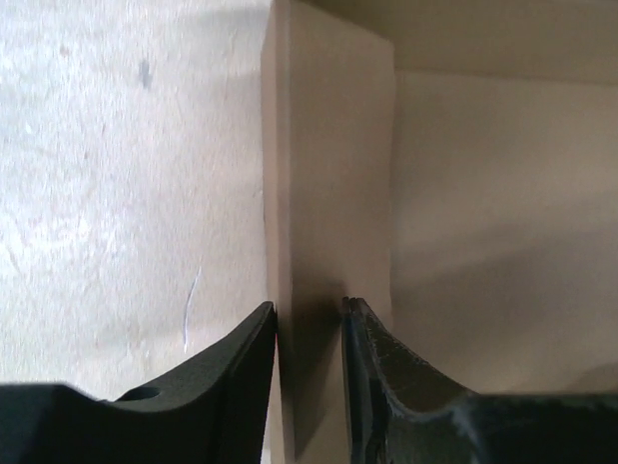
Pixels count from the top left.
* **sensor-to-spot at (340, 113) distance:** 16 cm
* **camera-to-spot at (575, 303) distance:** 23 cm
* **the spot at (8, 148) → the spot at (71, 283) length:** 6 cm
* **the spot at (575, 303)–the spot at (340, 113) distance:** 17 cm
